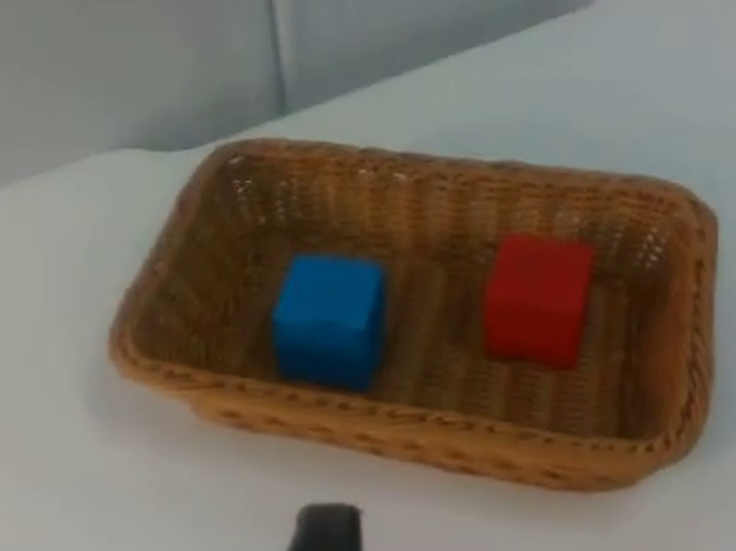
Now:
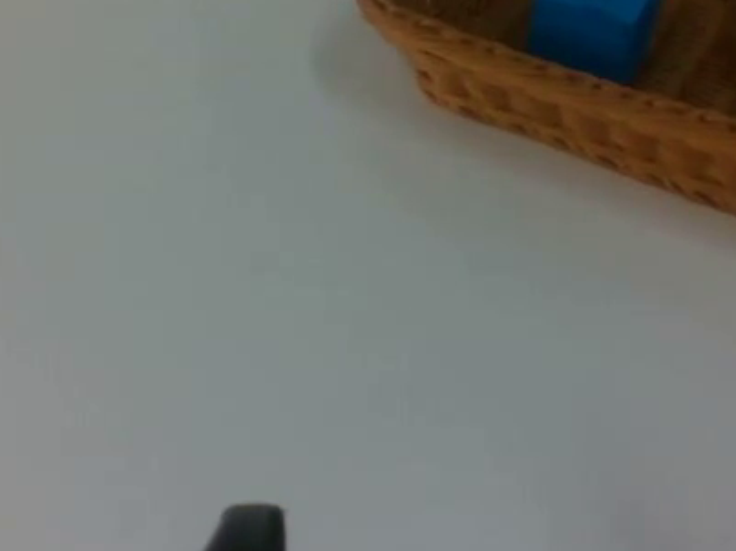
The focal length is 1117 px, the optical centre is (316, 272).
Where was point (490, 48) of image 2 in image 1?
[242, 385]
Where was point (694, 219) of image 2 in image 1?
[461, 491]
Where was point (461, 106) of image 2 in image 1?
[230, 422]
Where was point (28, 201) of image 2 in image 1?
out of view
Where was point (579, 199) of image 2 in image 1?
[357, 494]
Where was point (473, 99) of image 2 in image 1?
[241, 417]
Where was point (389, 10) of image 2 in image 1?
[141, 364]
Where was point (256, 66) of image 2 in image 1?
[28, 420]
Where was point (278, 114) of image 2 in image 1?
[58, 468]
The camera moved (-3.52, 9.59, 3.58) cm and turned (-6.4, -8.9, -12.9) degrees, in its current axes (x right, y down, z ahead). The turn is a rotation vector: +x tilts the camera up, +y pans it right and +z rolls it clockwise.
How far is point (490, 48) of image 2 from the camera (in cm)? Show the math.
Same point in image 1: (242, 385)
Lens distortion: small
Without the rotation = (242, 385) rotated by (6.4, 8.9, 12.9) degrees = (405, 261)
Disparity in y = 261 - 48 = 213 px
Pixels from centre = 261 - 272 = -11 px
Depth = (focal length * move down - pixels from centre * move ahead) / disparity = (1117 * 9.59 - (-11) * 3.58) / 213 = (10712.03 - (-39.38)) / 213 = 10751.41 / 213 = 50.5 cm
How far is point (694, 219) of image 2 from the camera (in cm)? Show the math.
Same point in image 1: (461, 491)
Lens distortion: small
Without the rotation = (461, 491) rotated by (6.4, 8.9, 12.9) degrees = (597, 416)
Disparity in y = 416 - 219 = 197 px
Pixels from centre = 416 - 272 = 144 px
Depth = (focal length * move down - pixels from centre * move ahead) / disparity = (1117 * 9.59 - 144 * 3.58) / 197 = (10712.03 - 515.52) / 197 = 10196.51 / 197 = 51.8 cm
